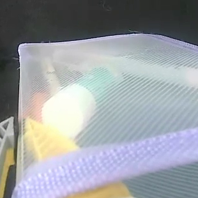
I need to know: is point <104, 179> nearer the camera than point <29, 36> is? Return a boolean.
True
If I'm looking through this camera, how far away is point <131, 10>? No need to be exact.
10 inches.
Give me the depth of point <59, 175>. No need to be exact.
4 inches.
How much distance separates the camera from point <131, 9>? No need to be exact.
10 inches.
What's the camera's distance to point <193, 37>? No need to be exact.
11 inches.
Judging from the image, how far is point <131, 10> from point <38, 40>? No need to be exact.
3 inches.
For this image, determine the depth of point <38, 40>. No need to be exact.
10 inches.
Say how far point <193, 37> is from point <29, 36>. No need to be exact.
6 inches.
